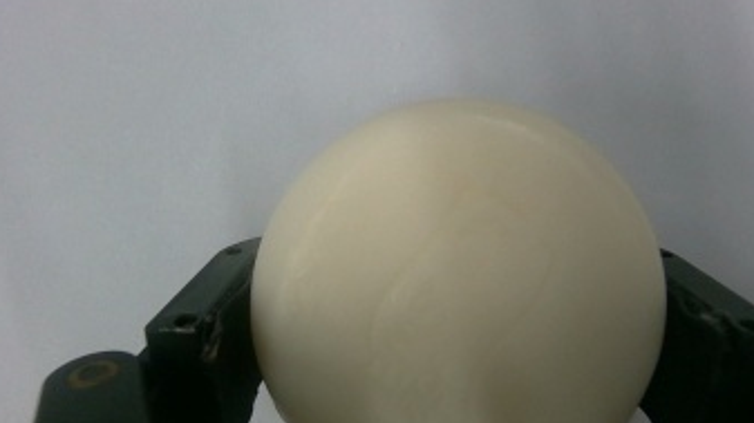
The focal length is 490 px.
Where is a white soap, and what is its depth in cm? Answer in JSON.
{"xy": [459, 283], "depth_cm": 6.1}
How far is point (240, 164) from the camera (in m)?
0.110
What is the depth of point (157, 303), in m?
0.113
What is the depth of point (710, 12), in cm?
10.4
